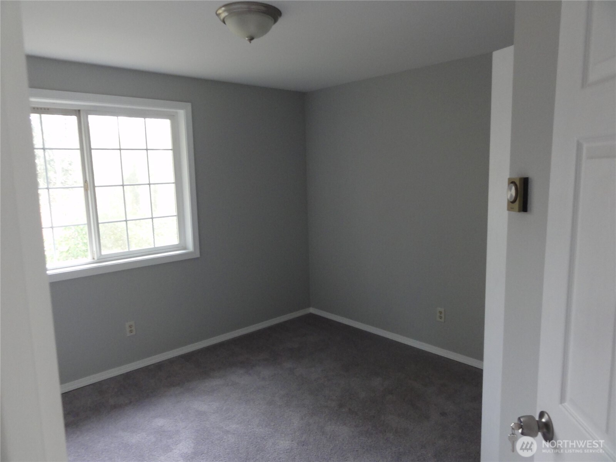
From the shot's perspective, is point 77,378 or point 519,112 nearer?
point 519,112

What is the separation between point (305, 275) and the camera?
4.48 metres

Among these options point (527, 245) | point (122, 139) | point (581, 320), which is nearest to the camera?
point (581, 320)

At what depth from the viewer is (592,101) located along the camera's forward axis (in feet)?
2.37

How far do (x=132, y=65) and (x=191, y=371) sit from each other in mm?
2365

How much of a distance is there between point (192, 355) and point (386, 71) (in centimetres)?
291

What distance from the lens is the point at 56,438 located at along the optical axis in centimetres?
70

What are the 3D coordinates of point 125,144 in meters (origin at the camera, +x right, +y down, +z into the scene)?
(-1.45, -0.69, 3.26)

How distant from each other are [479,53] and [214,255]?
2.68 metres

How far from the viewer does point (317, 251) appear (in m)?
4.40

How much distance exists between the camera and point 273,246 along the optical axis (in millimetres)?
4168

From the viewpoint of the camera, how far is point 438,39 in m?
2.55

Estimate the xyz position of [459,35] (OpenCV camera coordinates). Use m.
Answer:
(0.92, -1.18, 2.48)

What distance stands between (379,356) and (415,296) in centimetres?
61

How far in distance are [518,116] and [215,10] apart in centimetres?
149

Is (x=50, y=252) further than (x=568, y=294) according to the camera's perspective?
Yes

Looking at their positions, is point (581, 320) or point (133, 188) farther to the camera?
point (133, 188)

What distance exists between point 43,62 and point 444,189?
3.01 m

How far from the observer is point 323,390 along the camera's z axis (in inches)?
114

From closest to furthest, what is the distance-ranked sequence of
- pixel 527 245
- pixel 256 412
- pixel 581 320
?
1. pixel 581 320
2. pixel 527 245
3. pixel 256 412

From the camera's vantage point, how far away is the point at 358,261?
4.00 m

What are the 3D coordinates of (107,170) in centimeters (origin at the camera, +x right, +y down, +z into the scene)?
(-155, -47, 317)

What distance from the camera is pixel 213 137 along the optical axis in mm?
3619
